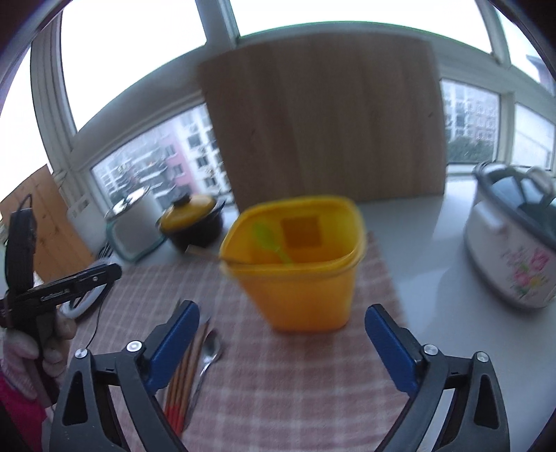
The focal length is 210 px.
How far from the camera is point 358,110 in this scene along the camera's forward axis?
0.36 metres

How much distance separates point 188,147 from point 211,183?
138 mm

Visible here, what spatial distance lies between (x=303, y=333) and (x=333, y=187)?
0.33 metres

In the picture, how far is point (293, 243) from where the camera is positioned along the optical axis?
29.5 cm

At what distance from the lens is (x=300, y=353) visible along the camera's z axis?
0.820 feet

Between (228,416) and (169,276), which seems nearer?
(228,416)

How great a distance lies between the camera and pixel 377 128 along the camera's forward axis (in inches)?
14.91

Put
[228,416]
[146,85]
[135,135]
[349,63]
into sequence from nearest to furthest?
[228,416] < [349,63] < [146,85] < [135,135]

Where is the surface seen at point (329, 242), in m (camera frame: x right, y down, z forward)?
(0.066, 0.001, 0.281)

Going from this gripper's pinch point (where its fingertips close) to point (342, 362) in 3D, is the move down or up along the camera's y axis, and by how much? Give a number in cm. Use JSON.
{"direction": "down", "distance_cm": 11.2}

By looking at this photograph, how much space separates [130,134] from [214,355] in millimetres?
627

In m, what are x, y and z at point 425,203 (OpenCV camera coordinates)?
(0.349, -0.090, 0.420)

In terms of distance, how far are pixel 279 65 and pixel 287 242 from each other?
359mm

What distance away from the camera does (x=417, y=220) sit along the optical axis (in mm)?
386

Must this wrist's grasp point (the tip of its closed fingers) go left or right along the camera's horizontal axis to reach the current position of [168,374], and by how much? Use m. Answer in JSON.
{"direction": "left", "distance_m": 0.047}

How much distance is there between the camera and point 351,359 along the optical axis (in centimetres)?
22.6

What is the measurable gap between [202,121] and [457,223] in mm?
694

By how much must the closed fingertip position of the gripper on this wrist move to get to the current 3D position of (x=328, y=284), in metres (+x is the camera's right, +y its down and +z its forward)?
(0.042, 0.002, 0.056)

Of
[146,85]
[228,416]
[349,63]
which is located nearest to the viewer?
[228,416]

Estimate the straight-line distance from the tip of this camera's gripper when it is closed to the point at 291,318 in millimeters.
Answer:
126

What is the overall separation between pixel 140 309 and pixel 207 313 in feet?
0.59

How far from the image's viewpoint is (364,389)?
19.1cm

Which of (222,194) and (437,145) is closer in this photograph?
(437,145)

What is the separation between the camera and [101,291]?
415 millimetres

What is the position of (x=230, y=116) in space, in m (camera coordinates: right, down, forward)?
(-0.105, -0.268, 0.396)

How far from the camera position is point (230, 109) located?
38.6 centimetres
